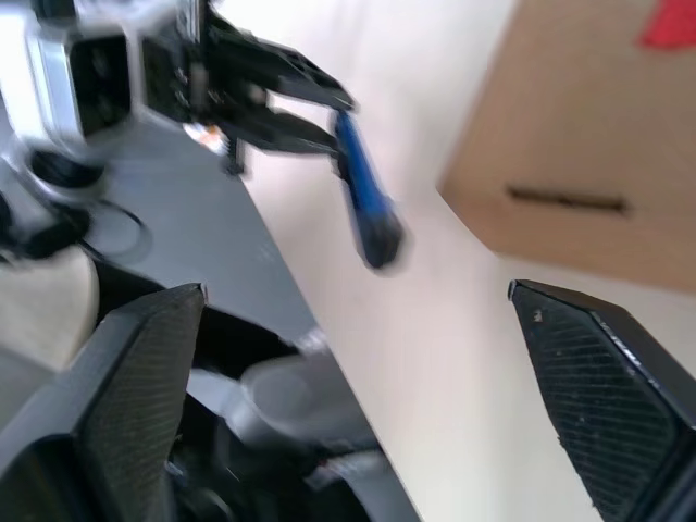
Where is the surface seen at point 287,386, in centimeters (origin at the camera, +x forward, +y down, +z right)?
(42.5, 12.5, -5.3)

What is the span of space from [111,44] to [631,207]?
0.20 metres

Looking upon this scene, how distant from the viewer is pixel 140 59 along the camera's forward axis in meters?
0.20

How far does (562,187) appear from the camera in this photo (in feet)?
0.44

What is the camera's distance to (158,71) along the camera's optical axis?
0.636ft

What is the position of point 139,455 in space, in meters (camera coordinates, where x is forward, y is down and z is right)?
(0.066, 0.030, -0.031)

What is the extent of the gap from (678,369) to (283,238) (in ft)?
0.90

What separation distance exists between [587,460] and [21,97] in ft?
0.70

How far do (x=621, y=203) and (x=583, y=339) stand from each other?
67 mm

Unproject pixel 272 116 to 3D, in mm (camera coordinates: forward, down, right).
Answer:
(201, -68, -32)

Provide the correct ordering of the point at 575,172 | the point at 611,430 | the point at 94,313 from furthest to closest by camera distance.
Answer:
the point at 94,313 > the point at 575,172 > the point at 611,430

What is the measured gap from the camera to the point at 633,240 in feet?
0.42

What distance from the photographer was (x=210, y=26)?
18.9 centimetres

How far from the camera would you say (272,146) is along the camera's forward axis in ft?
0.64

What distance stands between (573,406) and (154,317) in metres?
0.07

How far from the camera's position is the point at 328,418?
419mm

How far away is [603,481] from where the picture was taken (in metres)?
0.07

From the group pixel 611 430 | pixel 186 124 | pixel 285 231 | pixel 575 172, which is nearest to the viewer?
pixel 611 430

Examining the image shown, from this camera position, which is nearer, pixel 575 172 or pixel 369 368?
pixel 575 172

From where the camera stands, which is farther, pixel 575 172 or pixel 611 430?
pixel 575 172

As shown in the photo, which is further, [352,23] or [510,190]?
[352,23]

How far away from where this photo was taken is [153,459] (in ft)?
0.23

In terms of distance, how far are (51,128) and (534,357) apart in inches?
7.41
